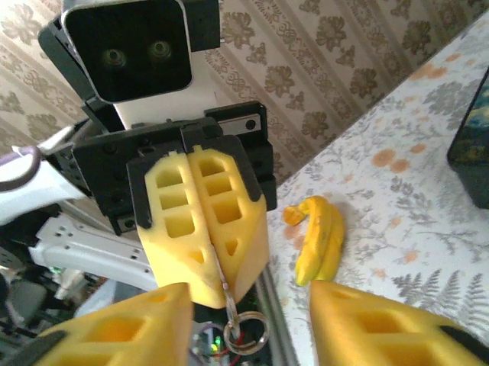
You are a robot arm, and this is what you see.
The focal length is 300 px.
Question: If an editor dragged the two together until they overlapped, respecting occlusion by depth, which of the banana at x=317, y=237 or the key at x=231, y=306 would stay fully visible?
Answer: the key

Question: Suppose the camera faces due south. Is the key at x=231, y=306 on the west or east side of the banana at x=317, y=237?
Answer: east

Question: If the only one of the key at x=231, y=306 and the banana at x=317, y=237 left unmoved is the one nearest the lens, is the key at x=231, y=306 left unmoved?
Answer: yes

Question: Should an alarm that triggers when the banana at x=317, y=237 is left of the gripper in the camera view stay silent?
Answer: yes

